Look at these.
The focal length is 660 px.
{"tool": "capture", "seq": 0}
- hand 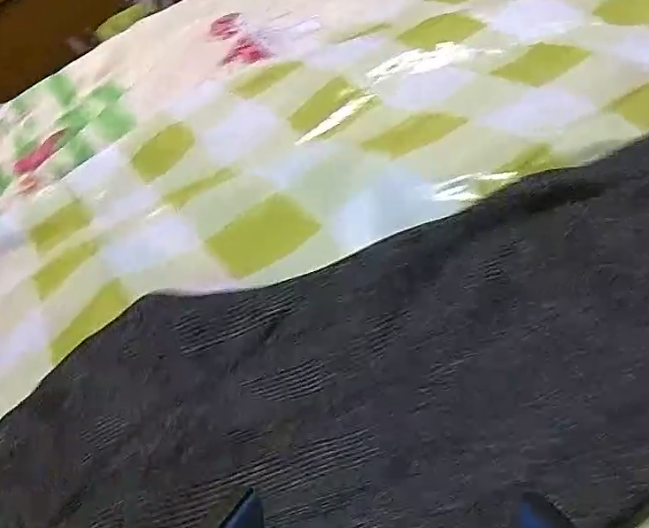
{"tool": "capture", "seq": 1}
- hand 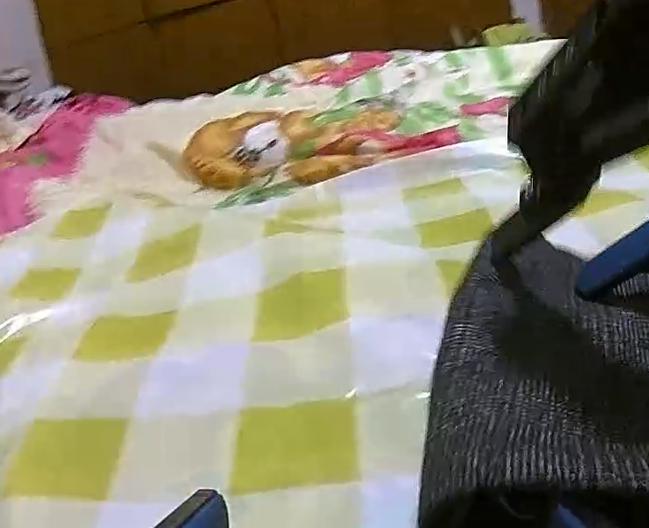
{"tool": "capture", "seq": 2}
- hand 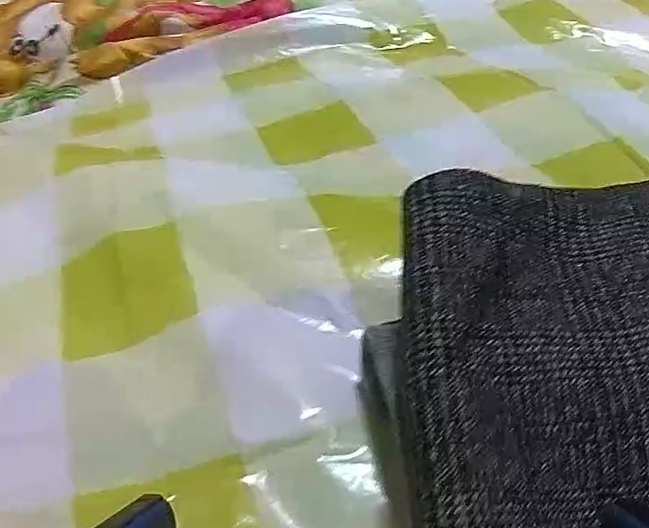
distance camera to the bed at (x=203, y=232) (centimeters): 26.4
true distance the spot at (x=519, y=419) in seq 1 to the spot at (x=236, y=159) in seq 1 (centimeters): 63.4
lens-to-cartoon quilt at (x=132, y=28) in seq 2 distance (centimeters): 54.0
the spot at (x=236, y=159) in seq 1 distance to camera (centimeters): 77.4
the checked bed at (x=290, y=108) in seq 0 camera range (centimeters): 50.9
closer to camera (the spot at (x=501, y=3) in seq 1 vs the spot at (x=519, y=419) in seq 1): spot at (x=519, y=419) in seq 1
